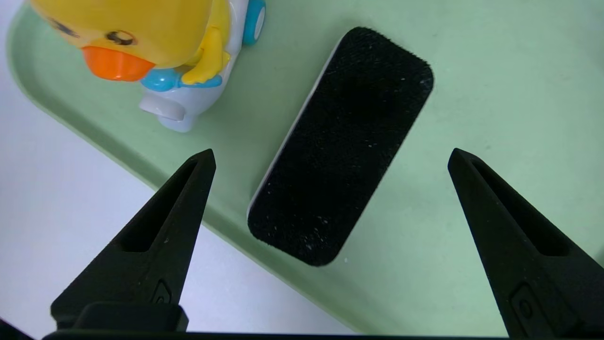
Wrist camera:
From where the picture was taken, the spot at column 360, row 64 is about 15.3 centimetres away.
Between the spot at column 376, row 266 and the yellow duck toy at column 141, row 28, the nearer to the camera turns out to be the yellow duck toy at column 141, row 28.
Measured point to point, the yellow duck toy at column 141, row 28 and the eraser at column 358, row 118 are 10.4 centimetres apart.
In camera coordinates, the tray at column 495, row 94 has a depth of 18.8 centimetres.
